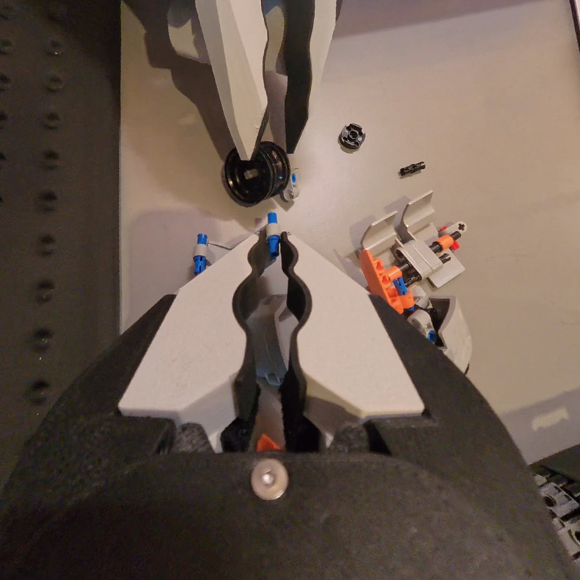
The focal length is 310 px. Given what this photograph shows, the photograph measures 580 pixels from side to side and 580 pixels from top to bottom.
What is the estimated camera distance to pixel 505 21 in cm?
23.6

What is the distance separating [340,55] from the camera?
205 mm

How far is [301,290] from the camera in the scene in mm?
99

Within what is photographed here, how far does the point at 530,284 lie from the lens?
210 mm

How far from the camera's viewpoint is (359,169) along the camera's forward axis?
197 mm

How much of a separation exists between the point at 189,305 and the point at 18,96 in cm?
15.7

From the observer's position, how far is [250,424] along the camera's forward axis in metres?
0.165

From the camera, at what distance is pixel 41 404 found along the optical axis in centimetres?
13.1

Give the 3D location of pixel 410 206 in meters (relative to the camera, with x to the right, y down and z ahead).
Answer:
(0.068, -0.049, 0.176)

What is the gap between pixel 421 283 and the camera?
0.196m

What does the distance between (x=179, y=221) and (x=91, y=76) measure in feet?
0.296

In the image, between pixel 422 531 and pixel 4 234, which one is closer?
pixel 422 531

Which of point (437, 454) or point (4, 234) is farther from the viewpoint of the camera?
point (4, 234)

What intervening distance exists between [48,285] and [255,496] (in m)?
0.140

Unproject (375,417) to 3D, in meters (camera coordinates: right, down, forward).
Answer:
(0.017, 0.025, 0.066)

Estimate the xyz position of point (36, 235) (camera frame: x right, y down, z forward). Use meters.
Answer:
(-0.119, -0.026, 0.137)

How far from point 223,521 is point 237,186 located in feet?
0.481

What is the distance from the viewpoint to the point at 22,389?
0.426 feet

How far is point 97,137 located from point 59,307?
9.0cm

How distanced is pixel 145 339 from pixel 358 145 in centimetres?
17.7
